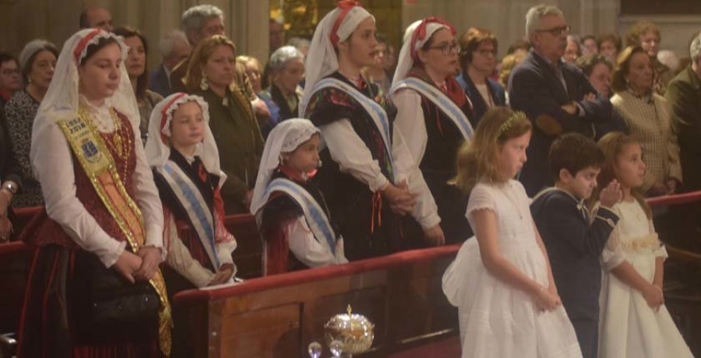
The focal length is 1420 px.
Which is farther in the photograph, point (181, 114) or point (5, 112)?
point (5, 112)

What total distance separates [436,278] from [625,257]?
0.89 meters

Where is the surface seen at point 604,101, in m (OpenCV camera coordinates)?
(1.47, -0.45, 8.20)

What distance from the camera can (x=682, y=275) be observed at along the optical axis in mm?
8445

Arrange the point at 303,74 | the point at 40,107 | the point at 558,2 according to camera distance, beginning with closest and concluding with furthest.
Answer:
the point at 40,107 < the point at 303,74 < the point at 558,2

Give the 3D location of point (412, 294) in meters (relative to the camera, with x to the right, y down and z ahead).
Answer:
(0.29, 0.54, 6.61)

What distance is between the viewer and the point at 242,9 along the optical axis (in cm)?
1064

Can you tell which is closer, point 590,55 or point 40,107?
point 40,107

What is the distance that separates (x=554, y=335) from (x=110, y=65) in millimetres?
2133

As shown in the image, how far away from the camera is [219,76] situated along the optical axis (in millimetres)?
7512

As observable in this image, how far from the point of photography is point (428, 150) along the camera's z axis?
7.23m

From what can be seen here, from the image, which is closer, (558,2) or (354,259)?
(354,259)

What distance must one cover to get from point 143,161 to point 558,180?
1.90m

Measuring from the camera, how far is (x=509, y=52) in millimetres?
10930

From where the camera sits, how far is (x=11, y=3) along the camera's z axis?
1009cm

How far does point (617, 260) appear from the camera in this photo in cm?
661

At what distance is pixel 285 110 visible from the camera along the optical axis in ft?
29.3

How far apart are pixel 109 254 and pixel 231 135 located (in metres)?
2.30

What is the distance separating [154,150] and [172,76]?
1.88 meters

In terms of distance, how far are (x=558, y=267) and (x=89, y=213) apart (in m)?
2.17

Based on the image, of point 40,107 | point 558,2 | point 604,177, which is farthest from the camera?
point 558,2

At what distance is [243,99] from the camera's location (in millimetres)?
7742

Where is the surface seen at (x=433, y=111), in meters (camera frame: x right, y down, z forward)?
(0.42, -0.34, 7.18)
